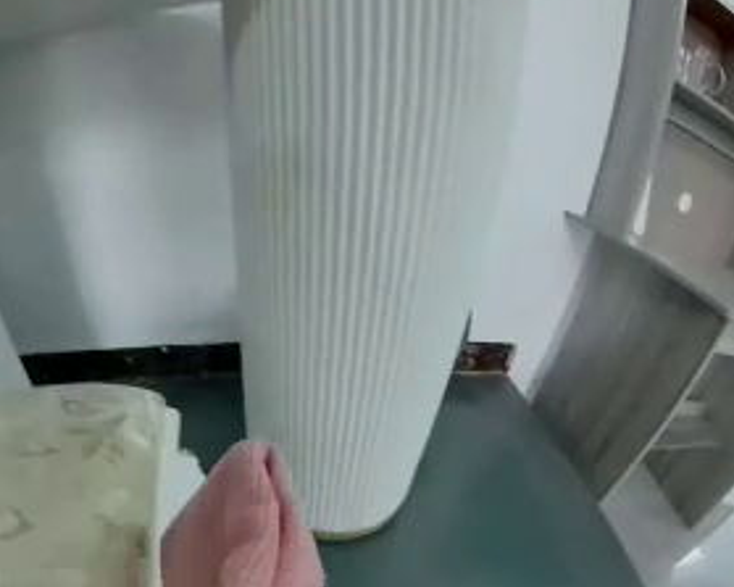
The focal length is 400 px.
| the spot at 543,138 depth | 84.9 centimetres |
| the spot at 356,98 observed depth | 31.0 centimetres |
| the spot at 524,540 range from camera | 57.7 centimetres |
